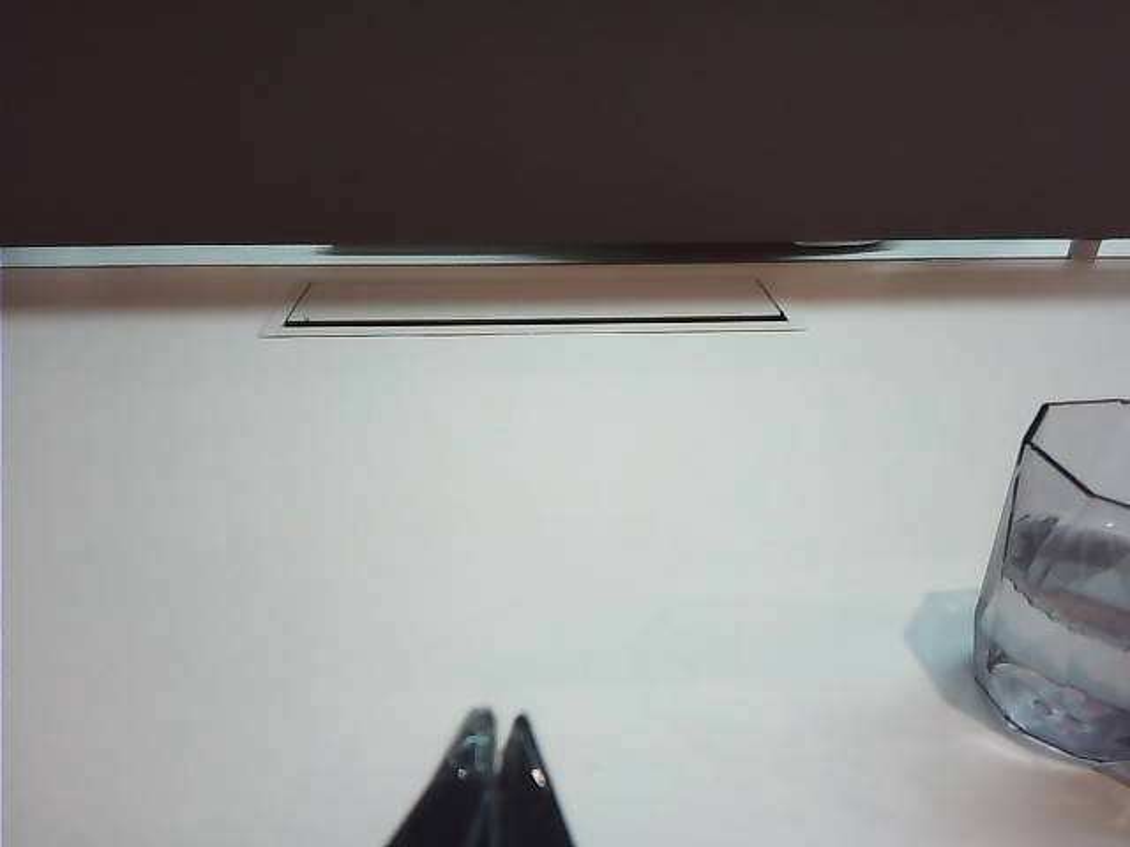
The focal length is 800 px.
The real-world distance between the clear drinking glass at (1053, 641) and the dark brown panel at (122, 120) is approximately 0.690m.
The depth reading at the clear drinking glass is 0.260m.
